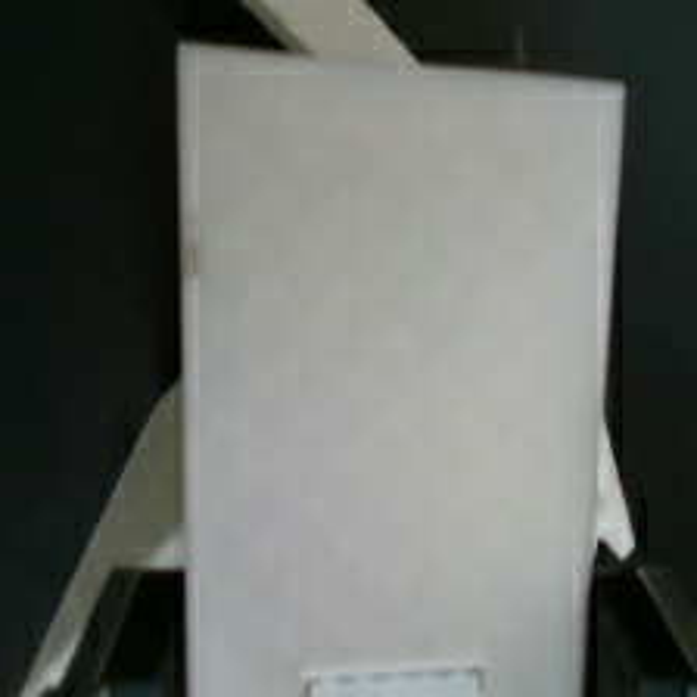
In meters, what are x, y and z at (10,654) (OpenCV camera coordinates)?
(-0.159, 0.081, 0.226)

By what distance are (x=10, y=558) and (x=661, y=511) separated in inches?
13.08

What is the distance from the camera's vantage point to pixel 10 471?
219 millimetres

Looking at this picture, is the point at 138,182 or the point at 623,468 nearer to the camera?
the point at 138,182

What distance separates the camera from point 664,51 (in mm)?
251

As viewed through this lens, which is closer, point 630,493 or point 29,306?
point 29,306

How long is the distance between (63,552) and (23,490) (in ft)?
0.077

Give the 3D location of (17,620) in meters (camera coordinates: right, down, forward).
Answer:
(-0.155, 0.072, 0.225)

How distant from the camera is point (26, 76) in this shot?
0.673 feet

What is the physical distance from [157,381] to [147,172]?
0.173 ft

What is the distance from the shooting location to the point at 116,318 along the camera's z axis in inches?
8.68

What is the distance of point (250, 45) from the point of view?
0.716ft

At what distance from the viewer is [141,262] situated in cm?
22.0

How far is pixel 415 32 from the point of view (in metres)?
0.228

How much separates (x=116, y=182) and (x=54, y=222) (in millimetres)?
28

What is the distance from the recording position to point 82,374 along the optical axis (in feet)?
0.723

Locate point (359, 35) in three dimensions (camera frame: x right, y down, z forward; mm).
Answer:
(2, -69, 196)

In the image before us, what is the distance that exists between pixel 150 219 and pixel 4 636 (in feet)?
0.421

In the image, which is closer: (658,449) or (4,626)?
(4,626)

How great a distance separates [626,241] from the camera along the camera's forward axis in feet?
0.843
